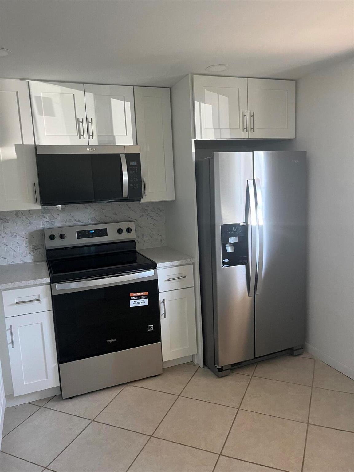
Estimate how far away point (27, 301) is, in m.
2.361
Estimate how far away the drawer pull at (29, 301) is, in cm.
236.8
